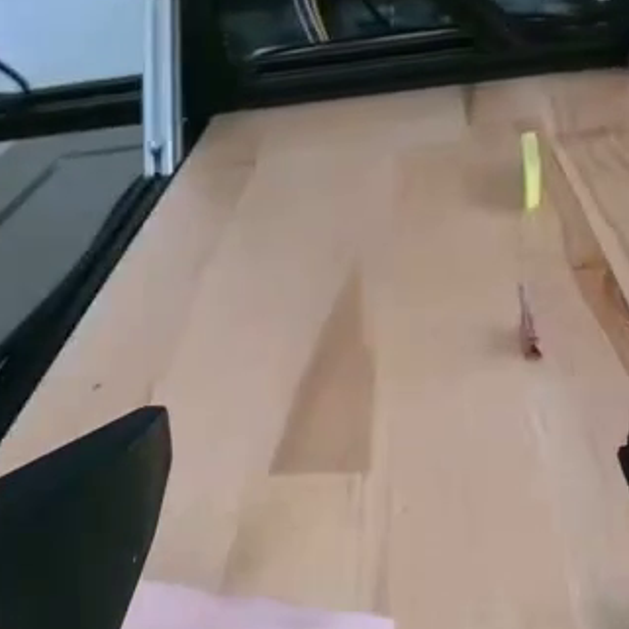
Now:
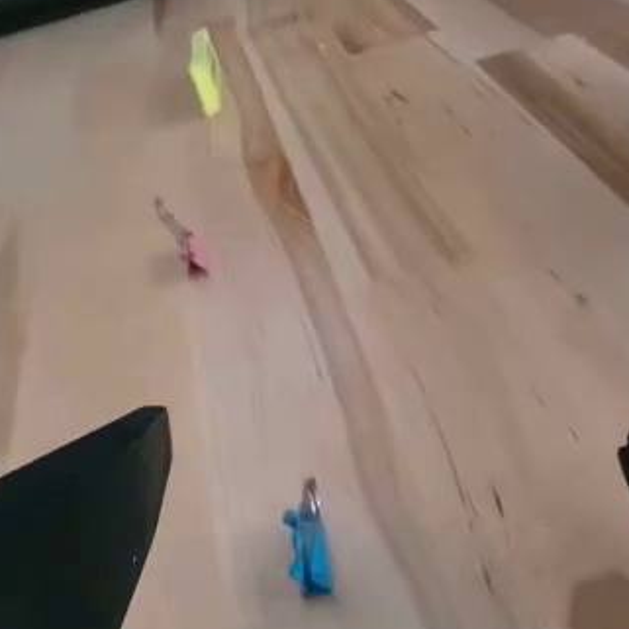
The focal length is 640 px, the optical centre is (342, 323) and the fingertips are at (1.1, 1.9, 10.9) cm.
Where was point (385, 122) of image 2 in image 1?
out of view
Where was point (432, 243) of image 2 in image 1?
out of view
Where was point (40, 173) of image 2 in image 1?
[371, 230]
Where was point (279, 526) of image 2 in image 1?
out of view
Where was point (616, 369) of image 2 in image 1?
out of view
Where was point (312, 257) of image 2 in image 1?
out of view
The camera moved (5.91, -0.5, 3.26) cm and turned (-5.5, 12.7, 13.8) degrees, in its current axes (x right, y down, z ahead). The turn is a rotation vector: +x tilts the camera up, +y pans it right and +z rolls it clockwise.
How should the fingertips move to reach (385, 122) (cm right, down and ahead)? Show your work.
Same point in image 1: out of view, so can't triangulate
Depth by eye ~ 24.3 cm
Right of the camera = (x - centre x) * depth / focal length = (385 - 342) * 24.3 / 640 = 1.6 cm
Down from the camera = (y - centre y) * depth / focal length = (122 - 323) * 24.3 / 640 = -7.6 cm
Offset = (right, down, depth) - fingertips = (1.6, -7.6, 24.3) - (1.1, 1.9, 10.9) = (0.5, -9.5, 13.4) cm
Between the fingers? no
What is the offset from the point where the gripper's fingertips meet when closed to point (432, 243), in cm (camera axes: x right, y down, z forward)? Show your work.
Same point in image 1: out of view, so can't triangulate
Depth by eye ~ 18.8 cm
Right of the camera = (x - centre x) * depth / focal length = (432 - 342) * 18.8 / 640 = 2.6 cm
Down from the camera = (y - centre y) * depth / focal length = (243 - 323) * 18.8 / 640 = -2.4 cm
Offset = (right, down, depth) - fingertips = (2.6, -2.4, 18.8) - (1.1, 1.9, 10.9) = (1.5, -4.3, 7.9) cm
Between the fingers? no
